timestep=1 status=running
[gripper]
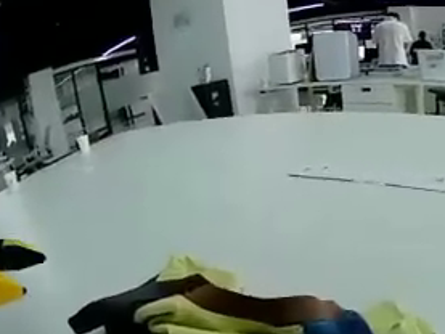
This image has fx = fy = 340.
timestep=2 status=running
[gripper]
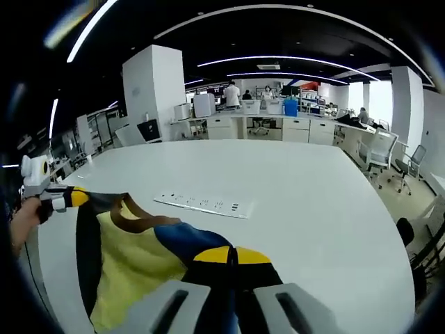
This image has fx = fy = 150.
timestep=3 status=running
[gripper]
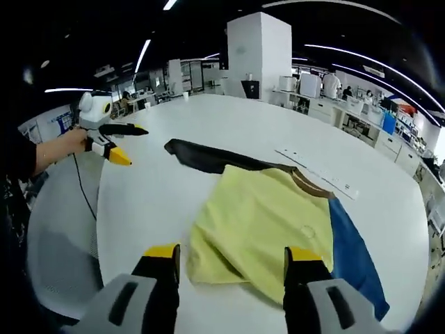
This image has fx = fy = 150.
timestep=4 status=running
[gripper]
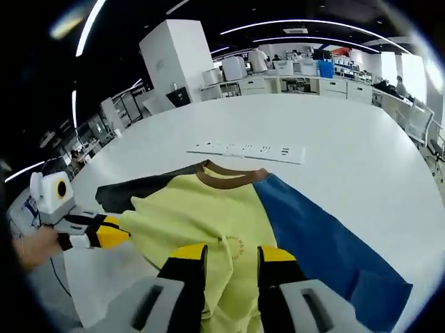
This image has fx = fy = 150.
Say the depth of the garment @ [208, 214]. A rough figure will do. about 0.20 meters
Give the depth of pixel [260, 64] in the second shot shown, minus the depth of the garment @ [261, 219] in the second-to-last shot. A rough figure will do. 3.84 meters
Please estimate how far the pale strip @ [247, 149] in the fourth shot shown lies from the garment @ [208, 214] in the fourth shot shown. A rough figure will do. about 0.17 meters
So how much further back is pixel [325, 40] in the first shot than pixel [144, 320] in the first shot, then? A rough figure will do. about 2.13 meters
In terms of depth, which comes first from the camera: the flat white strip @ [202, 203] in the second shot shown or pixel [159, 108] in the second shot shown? the flat white strip @ [202, 203] in the second shot shown
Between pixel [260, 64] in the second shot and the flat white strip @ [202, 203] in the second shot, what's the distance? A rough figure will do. about 5.72 meters
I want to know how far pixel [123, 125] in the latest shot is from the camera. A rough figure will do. about 4.49 meters
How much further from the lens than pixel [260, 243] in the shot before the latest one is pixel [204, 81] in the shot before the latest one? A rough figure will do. about 5.01 meters
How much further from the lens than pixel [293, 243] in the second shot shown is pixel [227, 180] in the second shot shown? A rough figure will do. about 0.22 meters
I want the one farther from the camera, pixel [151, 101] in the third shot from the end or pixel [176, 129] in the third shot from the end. pixel [176, 129] in the third shot from the end
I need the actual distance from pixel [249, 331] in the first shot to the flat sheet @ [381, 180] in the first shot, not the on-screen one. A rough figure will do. about 0.36 meters
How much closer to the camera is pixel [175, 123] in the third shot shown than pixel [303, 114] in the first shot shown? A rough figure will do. 0.45 meters
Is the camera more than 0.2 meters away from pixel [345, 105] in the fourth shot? yes
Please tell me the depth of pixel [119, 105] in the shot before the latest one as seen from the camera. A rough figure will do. about 3.53 meters
